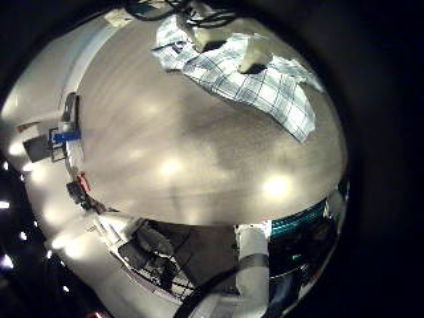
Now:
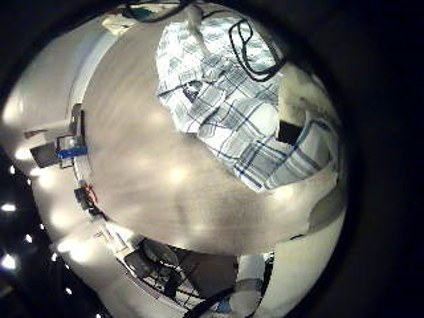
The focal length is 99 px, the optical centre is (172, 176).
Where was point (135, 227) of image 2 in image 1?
[128, 207]
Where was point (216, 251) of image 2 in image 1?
[214, 220]
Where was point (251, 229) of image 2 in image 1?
[250, 188]
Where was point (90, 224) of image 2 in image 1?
[83, 219]
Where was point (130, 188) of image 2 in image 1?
[124, 162]
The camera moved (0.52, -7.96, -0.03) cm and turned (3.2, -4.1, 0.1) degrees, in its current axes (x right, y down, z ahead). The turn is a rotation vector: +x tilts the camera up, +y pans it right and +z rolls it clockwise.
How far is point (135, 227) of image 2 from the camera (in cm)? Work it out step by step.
In image 1: (128, 207)
Lens distortion: too large to triangulate
Depth ≈ 43.5 cm
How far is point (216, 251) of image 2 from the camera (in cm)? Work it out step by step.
In image 1: (214, 220)
Lens distortion: too large to triangulate
Depth ≈ 22.0 cm
